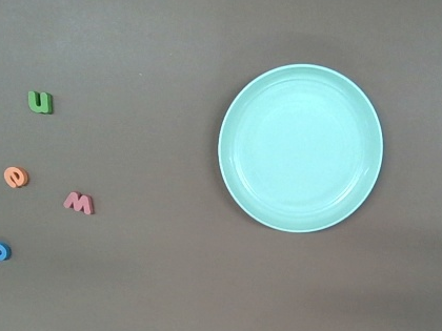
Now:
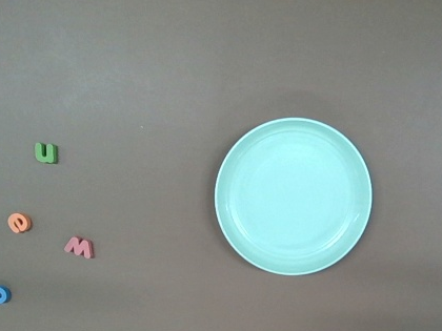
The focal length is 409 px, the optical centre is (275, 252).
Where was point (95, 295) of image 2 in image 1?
[96, 252]
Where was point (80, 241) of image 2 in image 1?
[79, 196]
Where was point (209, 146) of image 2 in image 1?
[212, 95]
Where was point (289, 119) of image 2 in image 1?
[298, 65]
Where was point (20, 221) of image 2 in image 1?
[17, 175]
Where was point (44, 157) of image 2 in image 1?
[38, 106]
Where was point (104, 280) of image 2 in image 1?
[105, 236]
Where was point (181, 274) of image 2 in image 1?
[184, 231]
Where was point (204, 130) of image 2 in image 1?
[207, 78]
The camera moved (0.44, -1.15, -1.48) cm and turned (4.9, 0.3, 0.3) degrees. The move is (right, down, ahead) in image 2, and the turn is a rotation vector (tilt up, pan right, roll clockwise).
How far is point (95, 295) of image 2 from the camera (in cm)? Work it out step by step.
In image 1: (96, 252)
Lens distortion: small
Corrected for the turn = (96, 252) rotated by (-4.9, -0.3, -0.3) degrees = (93, 288)
Parallax in y = 288 − 295 = -7 px, too small to triangulate
Depth ≈ 57.1 cm
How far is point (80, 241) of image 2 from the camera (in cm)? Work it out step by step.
In image 1: (79, 196)
Lens distortion: small
Corrected for the turn = (79, 196) rotated by (-4.9, -0.3, -0.3) degrees = (78, 232)
Parallax in y = 232 − 241 = -9 px, too small to triangulate
Depth ≈ 54.9 cm
